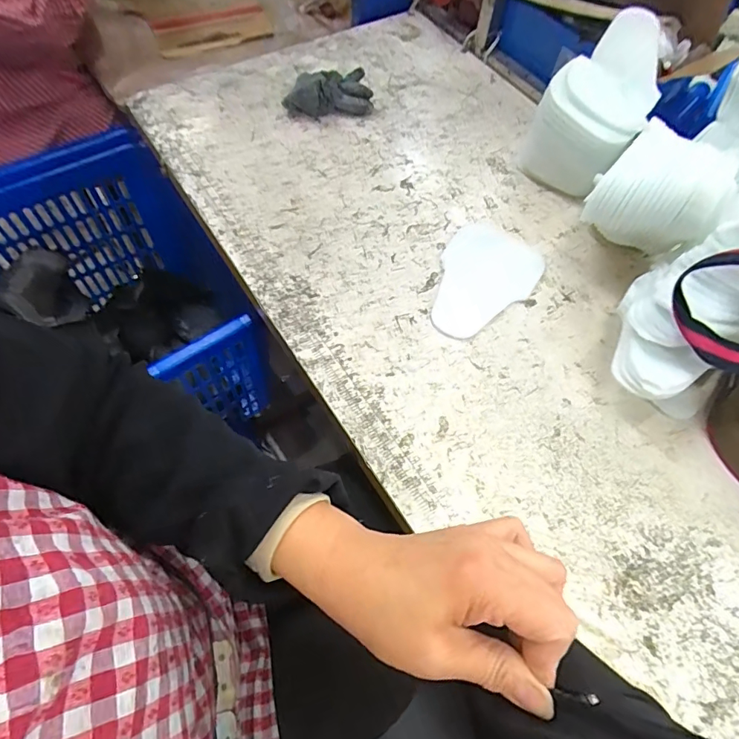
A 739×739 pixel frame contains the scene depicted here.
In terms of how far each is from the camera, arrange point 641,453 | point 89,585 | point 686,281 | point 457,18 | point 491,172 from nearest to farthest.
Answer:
point 89,585, point 686,281, point 641,453, point 491,172, point 457,18

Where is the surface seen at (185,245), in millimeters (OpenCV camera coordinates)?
(-399, -268, 1022)

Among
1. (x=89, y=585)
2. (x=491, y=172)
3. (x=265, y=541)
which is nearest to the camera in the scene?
(x=89, y=585)

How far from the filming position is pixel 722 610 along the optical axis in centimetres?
40.1

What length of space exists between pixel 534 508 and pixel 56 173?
935mm

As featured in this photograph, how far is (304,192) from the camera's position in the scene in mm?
623

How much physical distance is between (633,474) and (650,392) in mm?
83

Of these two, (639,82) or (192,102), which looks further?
(192,102)

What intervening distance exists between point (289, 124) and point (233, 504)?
611 millimetres

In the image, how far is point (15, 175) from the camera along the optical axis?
0.800 meters

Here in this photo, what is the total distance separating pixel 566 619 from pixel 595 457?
273 mm

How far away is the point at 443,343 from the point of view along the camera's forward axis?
1.693 ft

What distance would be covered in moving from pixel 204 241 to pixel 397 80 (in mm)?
501

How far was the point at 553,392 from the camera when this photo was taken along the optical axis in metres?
0.496

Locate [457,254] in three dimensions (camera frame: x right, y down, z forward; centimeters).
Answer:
(10.7, -14.0, 57.5)

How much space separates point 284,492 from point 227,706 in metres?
0.223

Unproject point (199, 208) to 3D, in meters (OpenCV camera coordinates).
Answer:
(-0.216, -0.205, 0.599)

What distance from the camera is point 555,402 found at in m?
0.489

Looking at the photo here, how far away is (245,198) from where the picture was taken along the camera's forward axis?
608 millimetres

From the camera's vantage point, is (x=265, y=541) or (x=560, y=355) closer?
(x=265, y=541)

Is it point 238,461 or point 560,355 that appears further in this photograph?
point 560,355

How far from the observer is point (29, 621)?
0.174 m

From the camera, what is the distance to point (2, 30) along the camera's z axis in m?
0.673
